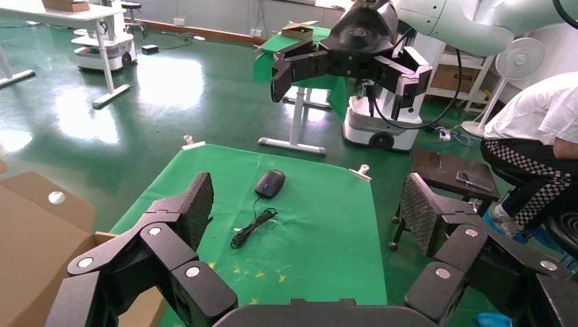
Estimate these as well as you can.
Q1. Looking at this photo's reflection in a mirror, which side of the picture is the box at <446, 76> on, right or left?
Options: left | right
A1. left

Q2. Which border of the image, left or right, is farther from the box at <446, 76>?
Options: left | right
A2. left

